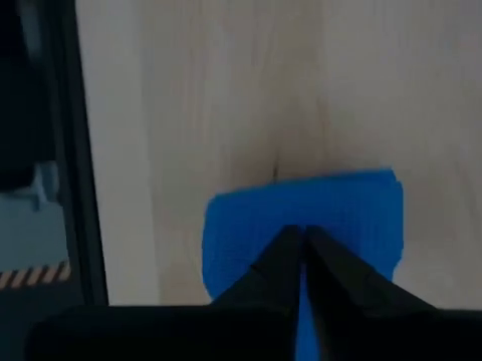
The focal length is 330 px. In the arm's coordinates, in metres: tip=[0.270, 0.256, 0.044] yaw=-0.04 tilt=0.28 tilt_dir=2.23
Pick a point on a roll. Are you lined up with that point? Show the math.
Roll: pixel (247, 217)
Where the gripper would land: (310, 208)
Offset right in the image ≈ -0.018 m
Offset up in the image ≈ 0.006 m, ignoring height (the point only appears below the landing spot because of the viewpoint)
Image right, in the arm's axes = (cos(yaw), sin(yaw)) = (cos(-0.04), sin(-0.04)) = (0.999, -0.040)
Image up, in the arm's axes = (-sin(yaw), cos(yaw)) = (0.040, 0.999)
Move = offset right * image right + offset up * image up = -0.018 * (0.999, -0.040) + 0.006 * (0.040, 0.999) = (-0.018, 0.007) m
New position = tip + move = (0.270, 0.256) + (-0.018, 0.007) = (0.252, 0.263) m
Length of the move = sqrt((-0.018)^2 + 0.007^2) = 0.019 m
Lined up (within 0.02 m)? 0.019 < 0.02, so yes
